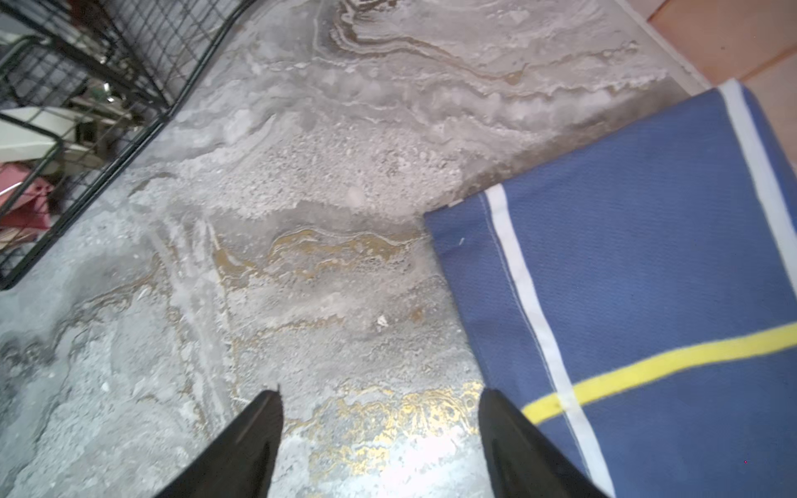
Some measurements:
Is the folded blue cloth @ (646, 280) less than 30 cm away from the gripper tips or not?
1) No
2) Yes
2
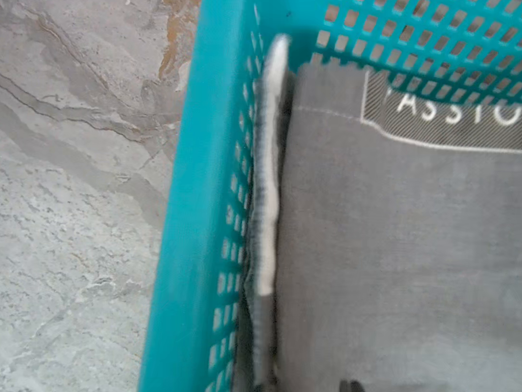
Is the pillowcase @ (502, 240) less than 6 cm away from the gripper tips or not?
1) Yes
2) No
2
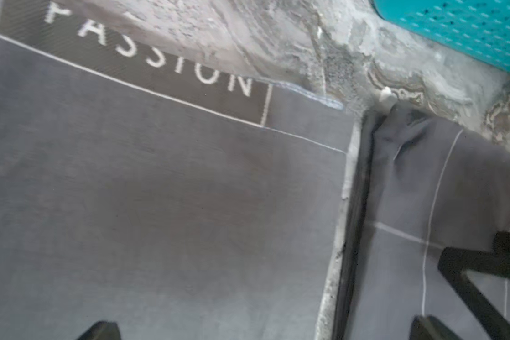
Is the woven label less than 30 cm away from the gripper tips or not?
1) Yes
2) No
1
